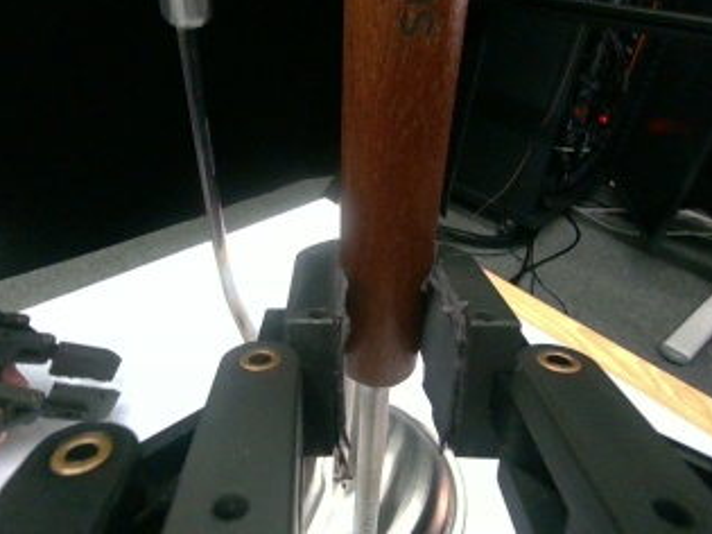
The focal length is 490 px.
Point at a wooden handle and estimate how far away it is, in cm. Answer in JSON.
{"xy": [396, 161], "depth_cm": 7.9}
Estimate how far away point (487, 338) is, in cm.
7.3
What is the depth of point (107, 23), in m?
1.089
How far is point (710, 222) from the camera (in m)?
1.761
